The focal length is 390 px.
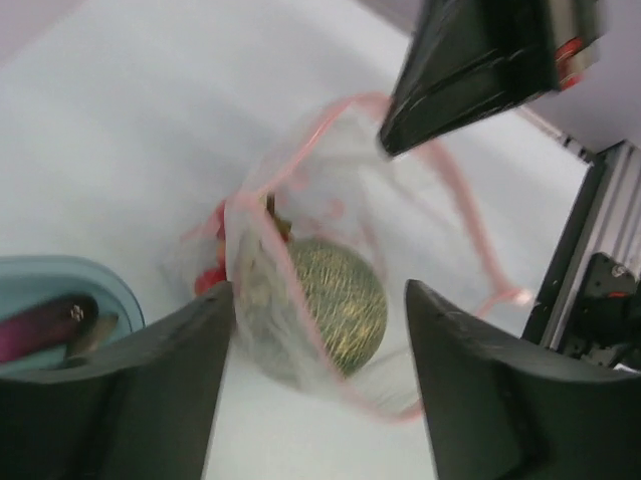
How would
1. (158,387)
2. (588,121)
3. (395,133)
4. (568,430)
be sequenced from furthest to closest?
(588,121) > (395,133) > (158,387) > (568,430)

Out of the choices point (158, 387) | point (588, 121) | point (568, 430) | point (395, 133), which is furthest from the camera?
point (588, 121)

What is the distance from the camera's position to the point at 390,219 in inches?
19.39

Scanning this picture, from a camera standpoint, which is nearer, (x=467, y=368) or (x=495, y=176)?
(x=467, y=368)

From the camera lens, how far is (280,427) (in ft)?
1.310

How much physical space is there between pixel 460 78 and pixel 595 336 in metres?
0.468

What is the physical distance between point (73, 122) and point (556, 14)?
455 millimetres

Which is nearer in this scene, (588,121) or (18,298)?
(18,298)

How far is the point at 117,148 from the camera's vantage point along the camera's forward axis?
0.431 meters

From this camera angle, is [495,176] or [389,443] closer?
[389,443]

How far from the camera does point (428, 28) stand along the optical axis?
18.7 cm

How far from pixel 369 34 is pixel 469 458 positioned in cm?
58.8

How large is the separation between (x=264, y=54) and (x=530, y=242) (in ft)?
1.444

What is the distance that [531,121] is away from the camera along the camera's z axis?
0.621m

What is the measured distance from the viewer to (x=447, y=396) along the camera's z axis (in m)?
0.098

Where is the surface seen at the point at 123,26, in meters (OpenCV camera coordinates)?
(-0.239, -0.258, 0.472)

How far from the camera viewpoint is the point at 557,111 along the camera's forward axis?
63.9cm

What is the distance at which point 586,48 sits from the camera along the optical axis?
171 mm

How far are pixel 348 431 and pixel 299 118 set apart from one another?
369mm

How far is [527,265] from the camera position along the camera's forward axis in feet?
1.739

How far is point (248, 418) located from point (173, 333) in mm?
342

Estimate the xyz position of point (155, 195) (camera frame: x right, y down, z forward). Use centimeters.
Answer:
(-18.0, -4.9, 42.6)

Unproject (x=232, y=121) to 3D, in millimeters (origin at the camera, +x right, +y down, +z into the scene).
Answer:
(-106, -144, 472)
